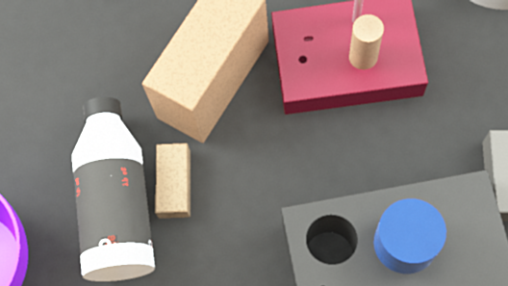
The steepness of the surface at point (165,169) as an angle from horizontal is 0 deg.
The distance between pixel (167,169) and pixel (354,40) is 17.3cm.
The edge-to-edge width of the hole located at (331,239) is 3.6cm.
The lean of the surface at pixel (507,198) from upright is 90 deg.
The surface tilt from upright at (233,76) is 0 deg.
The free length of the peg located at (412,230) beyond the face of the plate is 3.7cm.
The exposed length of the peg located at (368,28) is 4.7cm.
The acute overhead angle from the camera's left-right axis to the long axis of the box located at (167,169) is 88 deg.
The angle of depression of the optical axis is 70 deg.
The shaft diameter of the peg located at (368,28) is 2.2cm.
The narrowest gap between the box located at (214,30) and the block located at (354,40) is 0.5cm.
